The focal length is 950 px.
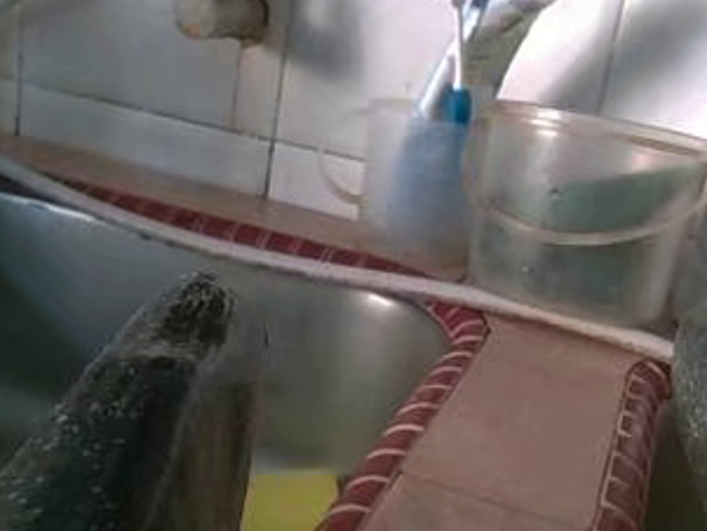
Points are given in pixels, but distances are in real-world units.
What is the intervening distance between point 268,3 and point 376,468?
1.190 feet

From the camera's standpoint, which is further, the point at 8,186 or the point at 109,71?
the point at 109,71

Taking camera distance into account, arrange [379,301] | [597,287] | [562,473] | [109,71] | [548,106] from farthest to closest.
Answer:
[109,71]
[548,106]
[379,301]
[597,287]
[562,473]

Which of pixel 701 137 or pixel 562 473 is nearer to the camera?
pixel 562 473

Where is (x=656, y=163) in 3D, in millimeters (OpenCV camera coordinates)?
(137, -46, 418)

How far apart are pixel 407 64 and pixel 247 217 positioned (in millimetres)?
133

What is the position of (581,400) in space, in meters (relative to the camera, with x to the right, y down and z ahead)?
(0.095, 0.056, 0.387)

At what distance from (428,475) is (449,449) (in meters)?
0.022

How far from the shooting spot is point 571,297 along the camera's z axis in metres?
0.444

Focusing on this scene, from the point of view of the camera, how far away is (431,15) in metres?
0.558

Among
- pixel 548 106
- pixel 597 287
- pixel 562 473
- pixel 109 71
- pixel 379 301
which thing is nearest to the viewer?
pixel 562 473

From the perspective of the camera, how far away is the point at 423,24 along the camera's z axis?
562mm

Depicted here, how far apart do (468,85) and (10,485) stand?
451mm

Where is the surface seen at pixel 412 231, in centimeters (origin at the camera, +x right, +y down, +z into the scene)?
(3.3, -1.9, 52.0)

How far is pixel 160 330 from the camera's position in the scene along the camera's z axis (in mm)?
82

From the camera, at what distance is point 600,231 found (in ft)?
1.414

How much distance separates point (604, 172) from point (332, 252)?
0.170 metres

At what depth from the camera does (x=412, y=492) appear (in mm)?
303

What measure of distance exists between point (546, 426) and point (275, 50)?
330mm

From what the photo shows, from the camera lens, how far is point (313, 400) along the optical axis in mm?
531

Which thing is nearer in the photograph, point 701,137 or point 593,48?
point 701,137

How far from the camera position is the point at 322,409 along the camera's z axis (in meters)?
0.529

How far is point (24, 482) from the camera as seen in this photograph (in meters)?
0.064
